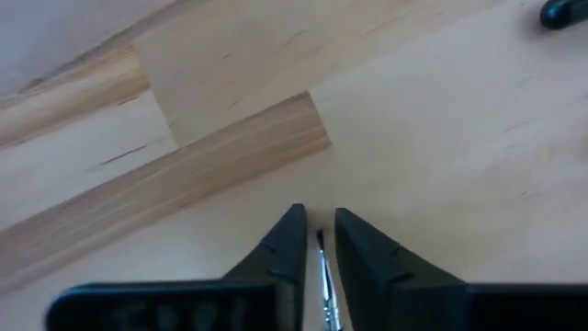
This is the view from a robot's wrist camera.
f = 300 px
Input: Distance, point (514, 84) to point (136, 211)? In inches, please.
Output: approx. 5.0in
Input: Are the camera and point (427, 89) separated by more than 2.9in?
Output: yes
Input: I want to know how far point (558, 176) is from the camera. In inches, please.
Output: approx. 3.6in
